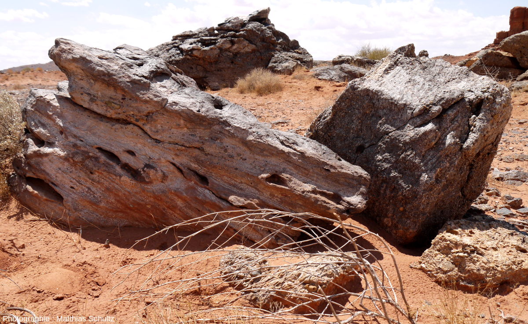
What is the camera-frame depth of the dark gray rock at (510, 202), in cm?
439.8
